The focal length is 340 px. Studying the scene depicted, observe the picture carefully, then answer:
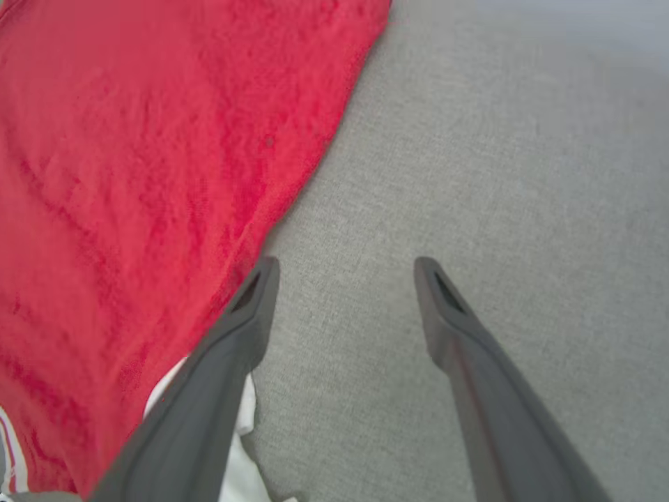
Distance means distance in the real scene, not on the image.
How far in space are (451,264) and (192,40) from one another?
0.865 ft

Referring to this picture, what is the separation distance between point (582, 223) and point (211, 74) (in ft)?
0.950

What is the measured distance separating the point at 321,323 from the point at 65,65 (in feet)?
0.957

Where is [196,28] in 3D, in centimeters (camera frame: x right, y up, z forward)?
(-11.2, 18.1, 27.1)

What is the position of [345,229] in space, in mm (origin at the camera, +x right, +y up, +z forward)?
(7, 14, 225)

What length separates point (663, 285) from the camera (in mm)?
215

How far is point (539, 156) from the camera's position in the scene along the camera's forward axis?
0.236 metres

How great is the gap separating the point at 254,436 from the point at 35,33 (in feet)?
1.218

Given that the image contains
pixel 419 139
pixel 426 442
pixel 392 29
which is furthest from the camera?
pixel 392 29

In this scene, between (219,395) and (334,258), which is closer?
(219,395)

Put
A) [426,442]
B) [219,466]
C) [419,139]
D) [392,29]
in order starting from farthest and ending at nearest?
[392,29], [419,139], [426,442], [219,466]

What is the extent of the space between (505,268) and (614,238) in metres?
0.082

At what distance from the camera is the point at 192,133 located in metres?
0.245

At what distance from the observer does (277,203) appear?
229 mm

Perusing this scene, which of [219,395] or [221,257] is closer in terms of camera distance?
[219,395]

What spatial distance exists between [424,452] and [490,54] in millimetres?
293

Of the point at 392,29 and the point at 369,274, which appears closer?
the point at 369,274

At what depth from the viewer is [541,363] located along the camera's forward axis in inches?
8.10

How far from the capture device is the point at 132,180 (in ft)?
0.785

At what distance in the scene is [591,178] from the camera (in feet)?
0.761

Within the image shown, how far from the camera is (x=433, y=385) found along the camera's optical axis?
0.674ft

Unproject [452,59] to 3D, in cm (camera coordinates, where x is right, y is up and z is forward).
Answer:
(9.2, 15.0, 26.0)

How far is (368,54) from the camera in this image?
0.260 m
